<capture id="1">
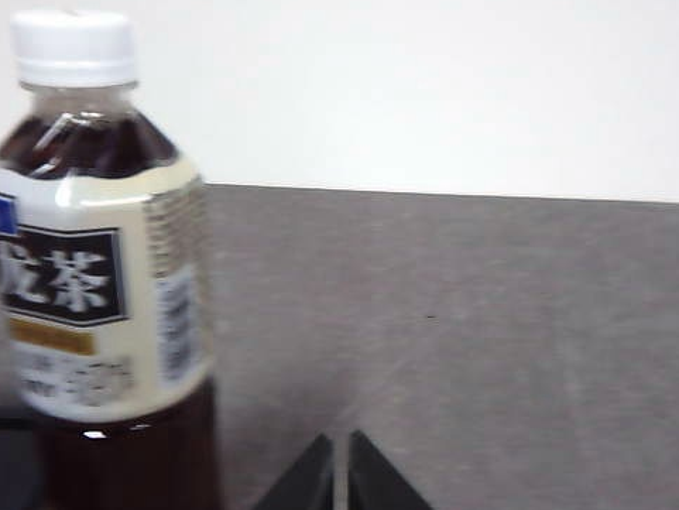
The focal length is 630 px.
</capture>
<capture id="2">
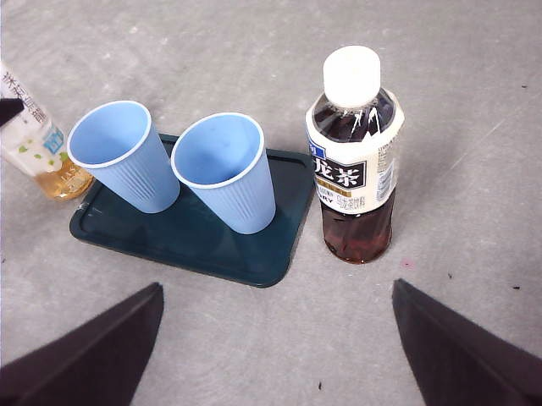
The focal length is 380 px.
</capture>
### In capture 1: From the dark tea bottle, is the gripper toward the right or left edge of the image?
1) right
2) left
1) right

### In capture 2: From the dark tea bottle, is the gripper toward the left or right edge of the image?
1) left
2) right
1) left

